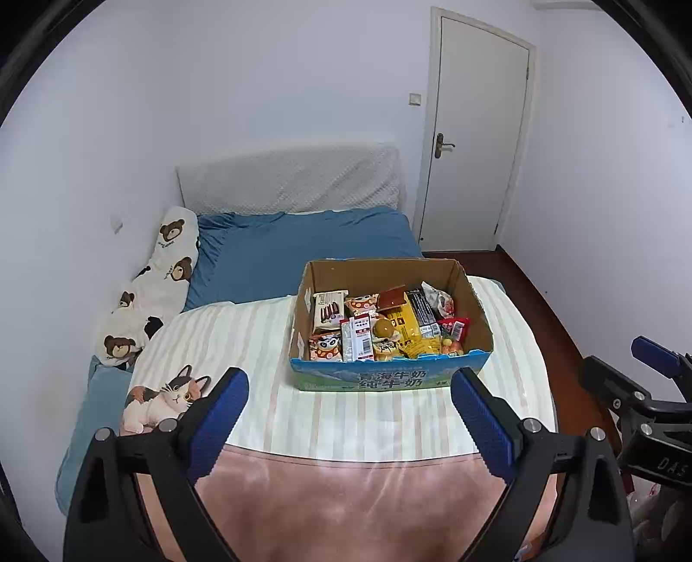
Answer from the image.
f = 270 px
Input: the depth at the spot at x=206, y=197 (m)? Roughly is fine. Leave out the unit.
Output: 1.6
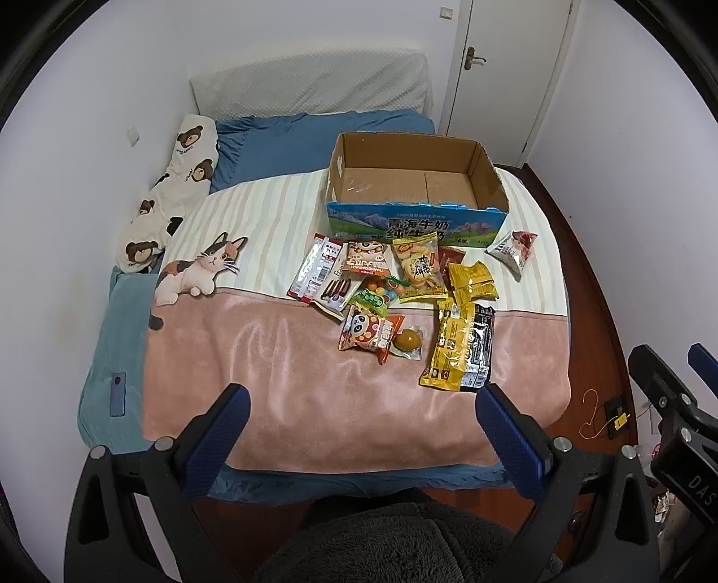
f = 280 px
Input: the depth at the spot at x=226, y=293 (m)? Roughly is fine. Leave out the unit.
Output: 0.5
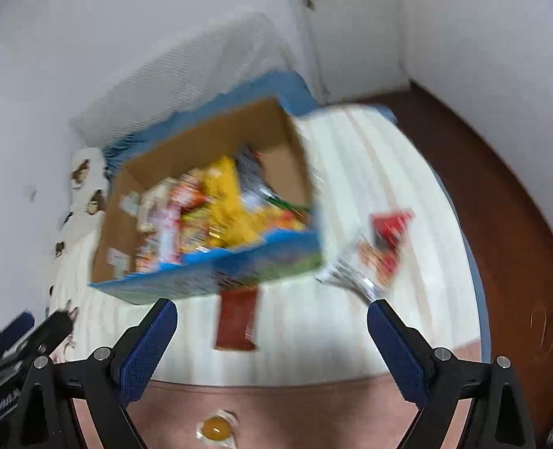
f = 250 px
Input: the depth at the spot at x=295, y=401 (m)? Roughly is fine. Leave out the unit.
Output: 0.2
